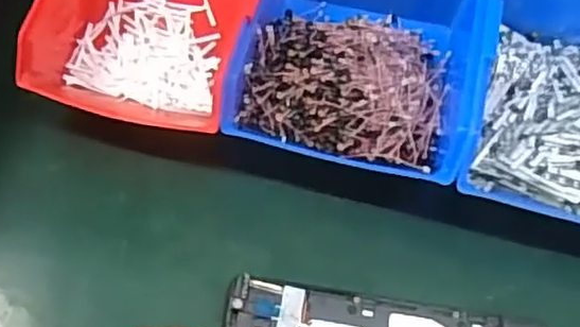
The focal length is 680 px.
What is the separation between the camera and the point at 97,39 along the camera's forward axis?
41.6cm

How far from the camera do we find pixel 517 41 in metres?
0.424

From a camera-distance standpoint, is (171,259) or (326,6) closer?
(171,259)

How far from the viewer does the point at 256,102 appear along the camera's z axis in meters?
0.369

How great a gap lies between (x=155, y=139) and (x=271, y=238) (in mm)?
90

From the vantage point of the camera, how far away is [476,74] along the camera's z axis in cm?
35.2

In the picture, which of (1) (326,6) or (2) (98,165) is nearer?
(2) (98,165)

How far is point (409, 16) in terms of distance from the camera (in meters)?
0.434

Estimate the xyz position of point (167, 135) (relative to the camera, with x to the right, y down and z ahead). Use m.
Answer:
(-0.073, -0.017, 0.397)

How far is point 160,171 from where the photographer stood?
0.392 meters

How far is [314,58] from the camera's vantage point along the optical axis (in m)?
0.377

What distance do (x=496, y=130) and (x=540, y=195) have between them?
0.138 ft

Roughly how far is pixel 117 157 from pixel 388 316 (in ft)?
0.580

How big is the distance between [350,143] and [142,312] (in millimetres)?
141

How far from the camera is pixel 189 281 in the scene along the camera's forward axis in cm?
36.6

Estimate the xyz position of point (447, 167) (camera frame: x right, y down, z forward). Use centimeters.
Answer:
(7.6, 0.2, 35.0)

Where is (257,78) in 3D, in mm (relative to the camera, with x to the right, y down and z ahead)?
(-19, -47, 375)

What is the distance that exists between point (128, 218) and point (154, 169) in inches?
1.31

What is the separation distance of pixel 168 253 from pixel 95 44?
0.142 meters

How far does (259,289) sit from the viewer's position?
1.100ft
